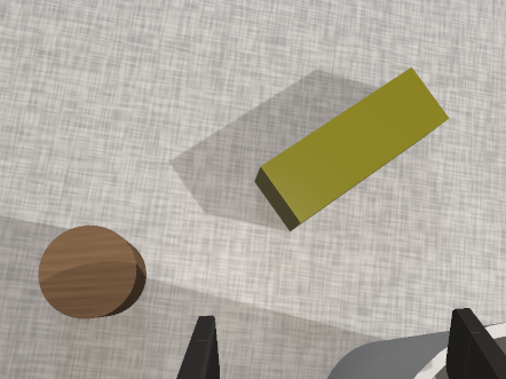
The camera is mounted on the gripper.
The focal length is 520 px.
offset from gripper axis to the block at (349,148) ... right: 1.7cm, then up: 1.1cm
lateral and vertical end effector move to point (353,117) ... right: 1.8cm, then up: 2.1cm
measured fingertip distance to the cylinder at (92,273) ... 10.0cm
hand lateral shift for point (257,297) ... left: 2.1cm
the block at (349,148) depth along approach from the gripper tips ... 10.7cm
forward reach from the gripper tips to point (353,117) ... 11.5cm
